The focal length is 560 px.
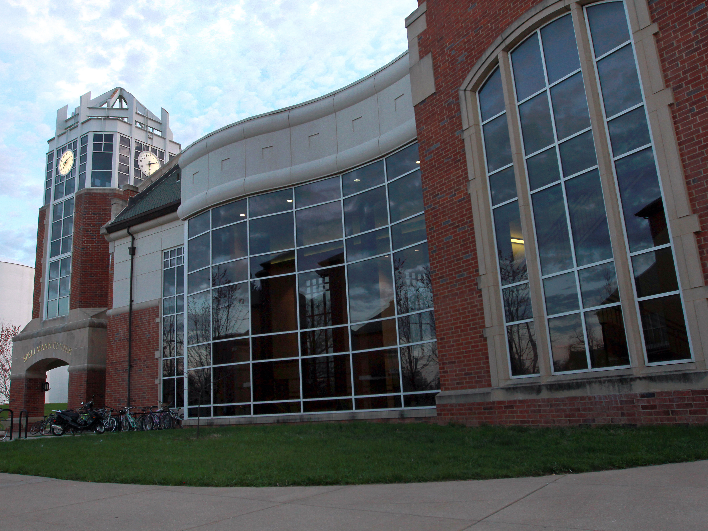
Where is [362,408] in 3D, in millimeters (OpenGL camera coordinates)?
(220, -3663, -14325)

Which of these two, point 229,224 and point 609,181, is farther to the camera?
point 229,224

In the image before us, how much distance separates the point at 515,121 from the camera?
35.2 ft

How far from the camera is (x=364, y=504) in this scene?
15.9 feet

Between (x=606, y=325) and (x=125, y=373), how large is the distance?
63.3ft

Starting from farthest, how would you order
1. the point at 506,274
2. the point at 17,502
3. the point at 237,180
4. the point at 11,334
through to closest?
the point at 11,334 > the point at 237,180 > the point at 506,274 > the point at 17,502

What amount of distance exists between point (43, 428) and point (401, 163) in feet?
57.5

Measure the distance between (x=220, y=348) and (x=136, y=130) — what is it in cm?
1989

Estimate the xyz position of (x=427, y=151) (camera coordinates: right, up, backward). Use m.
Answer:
(1.62, 2.51, -12.34)

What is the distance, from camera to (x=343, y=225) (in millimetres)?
15529

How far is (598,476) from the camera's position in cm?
526

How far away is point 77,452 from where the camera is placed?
10.6 m

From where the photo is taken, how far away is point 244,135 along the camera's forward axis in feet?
57.6

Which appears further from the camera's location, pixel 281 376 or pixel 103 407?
pixel 103 407

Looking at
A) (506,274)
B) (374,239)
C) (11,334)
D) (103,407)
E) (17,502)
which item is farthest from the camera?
(11,334)

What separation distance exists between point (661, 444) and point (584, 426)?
239cm

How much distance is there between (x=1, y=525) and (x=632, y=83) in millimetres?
9917

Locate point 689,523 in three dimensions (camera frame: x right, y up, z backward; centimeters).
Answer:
(210, -161, -352)

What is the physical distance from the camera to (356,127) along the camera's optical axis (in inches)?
618

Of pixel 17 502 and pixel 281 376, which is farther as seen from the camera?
pixel 281 376

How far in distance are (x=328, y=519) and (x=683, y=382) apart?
581cm

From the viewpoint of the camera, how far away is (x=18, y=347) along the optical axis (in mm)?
28167

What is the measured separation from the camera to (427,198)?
12.2 m
